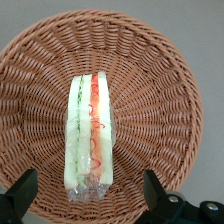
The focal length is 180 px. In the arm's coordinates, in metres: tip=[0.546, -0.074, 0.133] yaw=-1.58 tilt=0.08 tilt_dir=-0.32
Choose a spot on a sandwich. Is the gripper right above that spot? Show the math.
Sandwich: pixel (88, 135)
Where the gripper would land: (92, 169)
Gap right in the image ≈ -0.004 m
Gap up in the image ≈ 0.028 m
Image right, in the arm's axes = (cos(yaw), sin(yaw)) = (cos(-1.58), sin(-1.58)) = (-0.009, -1.000)
Image up, in the arm's axes = (-sin(yaw), cos(yaw)) = (1.000, -0.009)
Move = gap right * image right + gap up * image up = -0.004 * (-0.009, -1.000) + 0.028 * (1.000, -0.009) = (0.028, 0.004) m
New position = tip + move = (0.546, -0.074) + (0.028, 0.004) = (0.574, -0.070) m
Length of the move = sqrt(0.028^2 + 0.004^2) = 0.028 m
Lined up (within 0.02 m)? 0.028 >= 0.02, so no
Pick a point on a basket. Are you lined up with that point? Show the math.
Basket: pixel (159, 84)
Where the gripper would land: (92, 169)
Gap right in the image ≈ 0.097 m
Gap up in the image ≈ 0.087 m
Image right, in the arm's axes = (cos(yaw), sin(yaw)) = (cos(-1.58), sin(-1.58)) = (-0.009, -1.000)
Image up, in the arm's axes = (-sin(yaw), cos(yaw)) = (1.000, -0.009)
Move = gap right * image right + gap up * image up = 0.097 * (-0.009, -1.000) + 0.087 * (1.000, -0.009) = (0.086, -0.098) m
New position = tip + move = (0.546, -0.074) + (0.086, -0.098) = (0.632, -0.172) m
Length of the move = sqrt(0.086^2 + (-0.098)^2) = 0.130 m
Lined up (within 0.02 m)? 0.130 >= 0.02, so no
